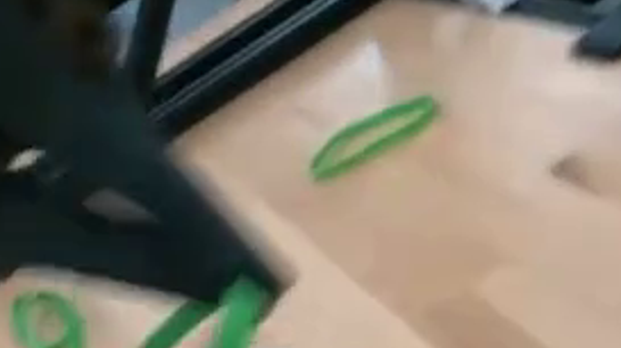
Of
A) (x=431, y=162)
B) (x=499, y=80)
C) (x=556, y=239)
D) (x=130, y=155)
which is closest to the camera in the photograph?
(x=130, y=155)

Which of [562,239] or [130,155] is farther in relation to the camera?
[562,239]

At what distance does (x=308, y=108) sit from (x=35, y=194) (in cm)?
35.5

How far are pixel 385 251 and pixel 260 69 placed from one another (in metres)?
0.237

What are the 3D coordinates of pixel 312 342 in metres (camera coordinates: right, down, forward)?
(0.001, 0.073, 0.319)

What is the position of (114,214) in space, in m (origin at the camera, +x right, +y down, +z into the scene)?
(-0.038, 0.008, 0.139)

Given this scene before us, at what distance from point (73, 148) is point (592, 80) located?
0.317m

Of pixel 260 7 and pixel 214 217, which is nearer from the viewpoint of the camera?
pixel 214 217

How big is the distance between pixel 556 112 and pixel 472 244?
92 millimetres

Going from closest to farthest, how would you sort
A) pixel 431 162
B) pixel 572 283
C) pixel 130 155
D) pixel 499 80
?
1. pixel 130 155
2. pixel 572 283
3. pixel 431 162
4. pixel 499 80

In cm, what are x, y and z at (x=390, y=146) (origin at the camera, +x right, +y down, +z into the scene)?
(4.0, -1.4, 41.9)

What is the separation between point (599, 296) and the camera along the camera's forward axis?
28.9 cm

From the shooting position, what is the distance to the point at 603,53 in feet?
1.331

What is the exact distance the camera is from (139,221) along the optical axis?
0.139 m

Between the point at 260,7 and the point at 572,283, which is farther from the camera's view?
the point at 260,7

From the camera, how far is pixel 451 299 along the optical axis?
0.312 m

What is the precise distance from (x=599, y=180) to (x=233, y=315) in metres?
0.240

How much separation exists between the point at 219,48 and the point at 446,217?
0.927 ft

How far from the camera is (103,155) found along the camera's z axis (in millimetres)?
138

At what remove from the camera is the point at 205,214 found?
0.140 metres

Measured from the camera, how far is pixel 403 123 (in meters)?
0.429

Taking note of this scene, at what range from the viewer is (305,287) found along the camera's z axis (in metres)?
0.349

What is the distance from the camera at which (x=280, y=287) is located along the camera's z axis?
0.471ft
